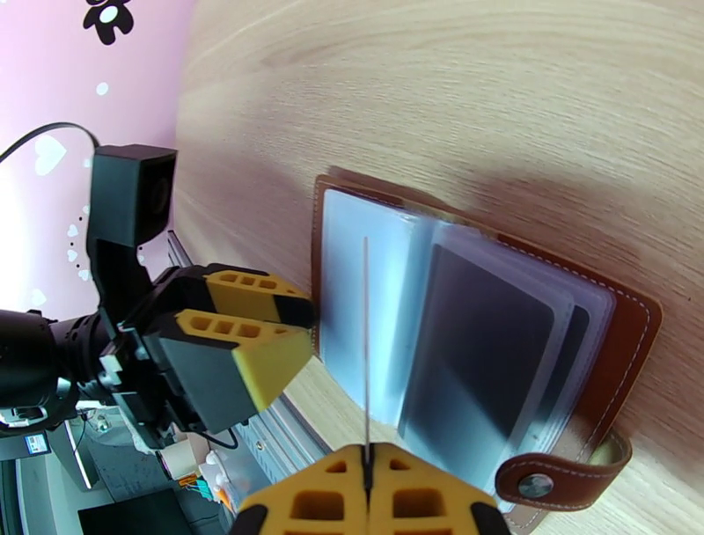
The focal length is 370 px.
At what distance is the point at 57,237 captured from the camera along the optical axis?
18.28 inches

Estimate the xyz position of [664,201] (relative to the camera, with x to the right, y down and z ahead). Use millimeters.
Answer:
(77, -19, 69)

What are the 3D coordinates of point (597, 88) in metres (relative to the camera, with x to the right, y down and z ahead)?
(0.064, -0.052, 0.076)

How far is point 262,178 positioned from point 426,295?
16.4 cm

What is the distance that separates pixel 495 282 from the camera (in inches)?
4.04

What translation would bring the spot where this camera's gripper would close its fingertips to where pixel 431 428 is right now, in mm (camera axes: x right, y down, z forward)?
(23, 9, 44)

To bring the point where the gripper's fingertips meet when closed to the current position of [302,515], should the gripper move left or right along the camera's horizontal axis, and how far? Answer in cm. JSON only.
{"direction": "left", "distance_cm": 1.6}

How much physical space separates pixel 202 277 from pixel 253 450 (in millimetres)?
274

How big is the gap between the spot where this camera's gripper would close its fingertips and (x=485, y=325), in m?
0.05

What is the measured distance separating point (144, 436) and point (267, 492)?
0.13 metres

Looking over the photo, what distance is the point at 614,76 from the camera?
7.1 centimetres

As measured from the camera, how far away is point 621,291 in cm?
8.2

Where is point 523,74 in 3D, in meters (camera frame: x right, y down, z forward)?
(0.048, -0.062, 0.093)

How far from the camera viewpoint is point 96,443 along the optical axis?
7.312 feet

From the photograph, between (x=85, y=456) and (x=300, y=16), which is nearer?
(x=300, y=16)

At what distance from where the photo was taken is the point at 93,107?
0.43 m

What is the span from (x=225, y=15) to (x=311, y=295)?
1.012 feet

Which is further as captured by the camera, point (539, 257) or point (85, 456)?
point (85, 456)

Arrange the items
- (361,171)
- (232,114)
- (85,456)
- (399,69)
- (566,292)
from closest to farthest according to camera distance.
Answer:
(566,292)
(399,69)
(361,171)
(232,114)
(85,456)

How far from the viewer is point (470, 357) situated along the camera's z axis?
4.47 inches

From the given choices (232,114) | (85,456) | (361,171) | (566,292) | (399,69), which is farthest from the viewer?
(85,456)

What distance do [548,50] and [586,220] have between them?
0.05 meters

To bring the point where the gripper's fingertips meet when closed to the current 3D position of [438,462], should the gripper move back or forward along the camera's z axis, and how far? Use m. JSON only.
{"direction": "forward", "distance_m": 0.043}

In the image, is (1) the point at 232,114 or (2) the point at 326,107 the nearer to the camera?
(2) the point at 326,107

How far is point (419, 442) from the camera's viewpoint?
0.464ft

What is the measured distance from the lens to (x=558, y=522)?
0.334 feet

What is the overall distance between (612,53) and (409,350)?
0.13 metres
